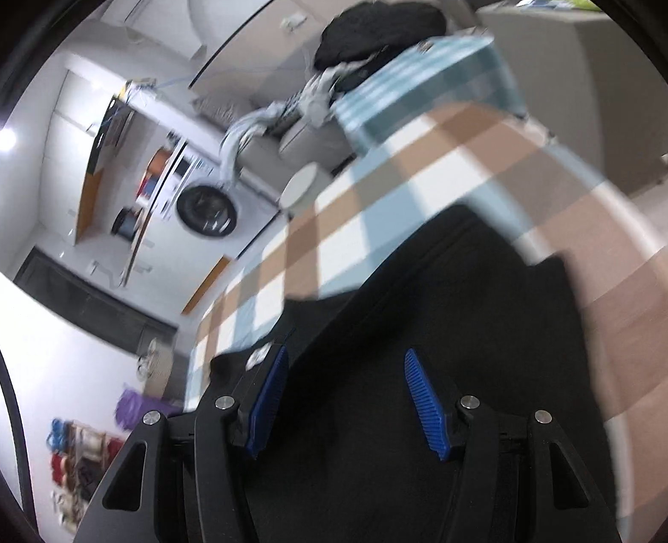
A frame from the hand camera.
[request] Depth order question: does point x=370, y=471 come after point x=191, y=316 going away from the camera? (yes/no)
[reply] No
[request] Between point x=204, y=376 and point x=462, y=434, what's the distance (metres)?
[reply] 0.474 m
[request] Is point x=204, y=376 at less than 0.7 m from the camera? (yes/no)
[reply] Yes
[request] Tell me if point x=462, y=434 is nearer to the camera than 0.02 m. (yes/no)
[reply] No
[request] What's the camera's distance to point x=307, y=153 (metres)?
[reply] 1.353 m
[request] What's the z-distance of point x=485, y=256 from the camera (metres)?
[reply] 0.135 m
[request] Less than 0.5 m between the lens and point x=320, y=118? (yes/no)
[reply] No
